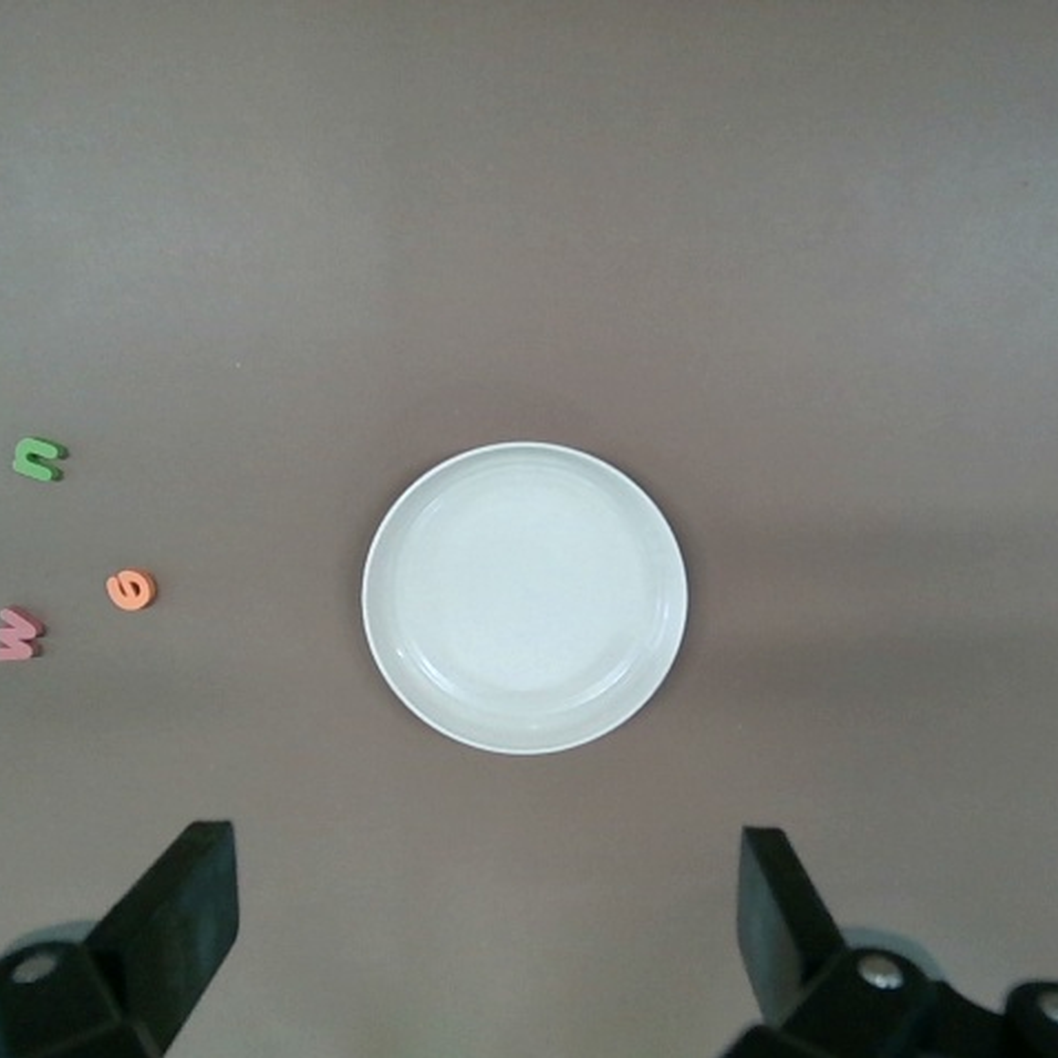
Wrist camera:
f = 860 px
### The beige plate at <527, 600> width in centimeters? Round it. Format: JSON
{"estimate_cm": 20}

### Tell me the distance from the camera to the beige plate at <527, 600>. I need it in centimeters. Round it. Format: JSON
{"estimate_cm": 54}

